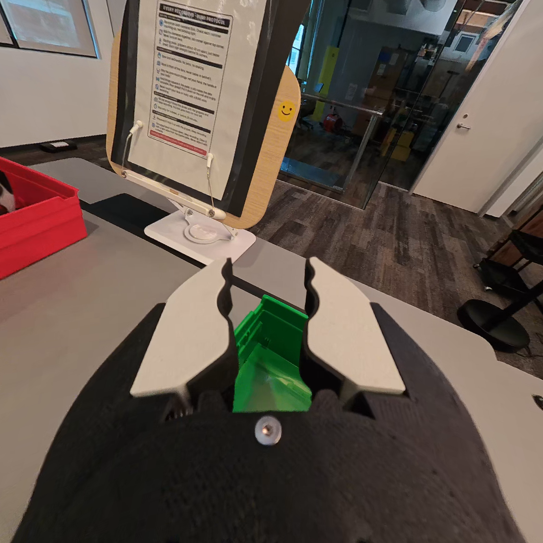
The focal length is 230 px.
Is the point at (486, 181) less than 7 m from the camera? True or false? True
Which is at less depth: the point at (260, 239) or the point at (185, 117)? point at (185, 117)
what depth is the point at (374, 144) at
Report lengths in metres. 3.731
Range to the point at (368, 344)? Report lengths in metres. 0.075
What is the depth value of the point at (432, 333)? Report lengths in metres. 0.460
